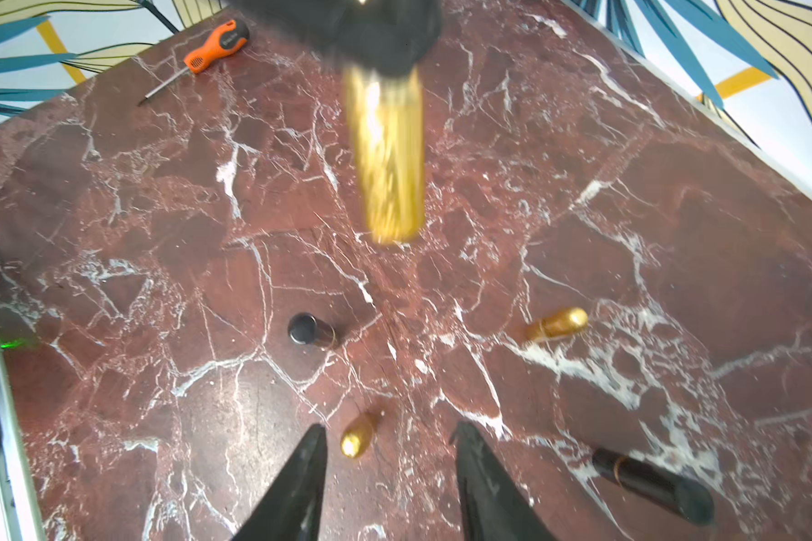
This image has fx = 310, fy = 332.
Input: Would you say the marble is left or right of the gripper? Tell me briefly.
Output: Left, that's it.
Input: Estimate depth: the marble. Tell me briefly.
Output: Around 31.8 cm.
